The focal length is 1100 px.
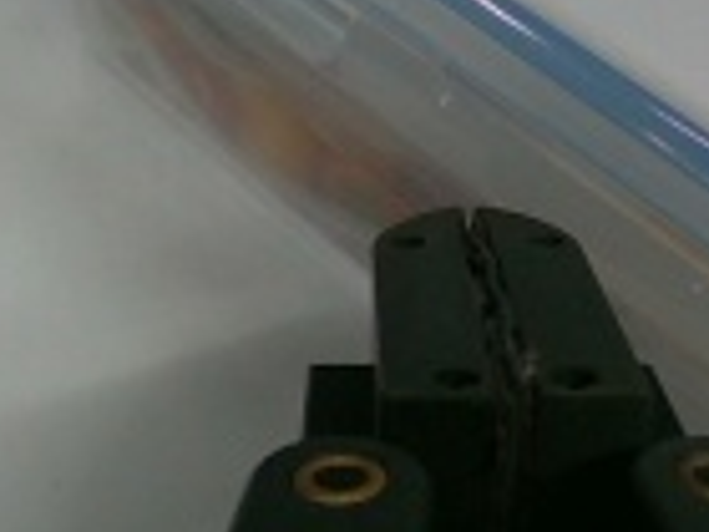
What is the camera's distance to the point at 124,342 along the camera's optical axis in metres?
0.156

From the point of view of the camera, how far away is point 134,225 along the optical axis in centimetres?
16.5

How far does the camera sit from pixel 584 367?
3.25 inches

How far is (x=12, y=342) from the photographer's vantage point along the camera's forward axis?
0.155m

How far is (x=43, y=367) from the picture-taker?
15.3 cm

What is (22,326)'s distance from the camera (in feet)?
0.511

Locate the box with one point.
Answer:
(706, 17)

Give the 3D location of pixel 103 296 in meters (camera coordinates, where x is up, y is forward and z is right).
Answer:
(-0.004, 0.159, -0.036)

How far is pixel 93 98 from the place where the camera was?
175mm

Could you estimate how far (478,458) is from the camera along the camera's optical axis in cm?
8.0

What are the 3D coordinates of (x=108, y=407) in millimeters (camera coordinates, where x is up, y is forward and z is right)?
(-19, 151, -34)

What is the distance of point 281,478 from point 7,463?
0.280ft
